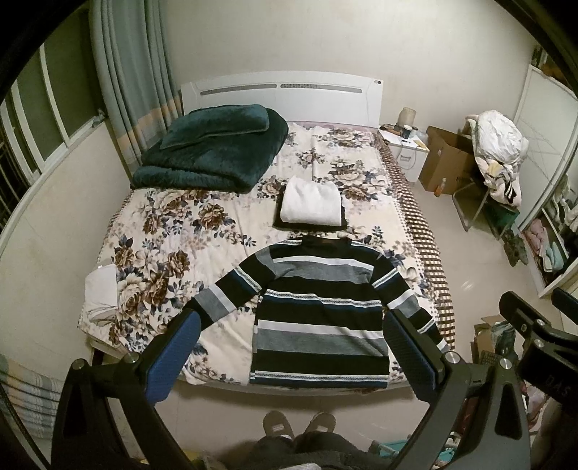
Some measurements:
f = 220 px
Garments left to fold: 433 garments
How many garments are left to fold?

433 garments

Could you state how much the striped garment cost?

The photo cannot show that.

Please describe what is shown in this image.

A wide-angle view from above shows a bedroom in which a striped long-sleeved sweater is spread out on a bed with a floral cover, with dark gripper parts visible at the edges of the frame.

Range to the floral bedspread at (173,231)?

36.1 inches

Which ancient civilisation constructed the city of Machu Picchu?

Machu Picchu was constructed by the Inca civilisation.

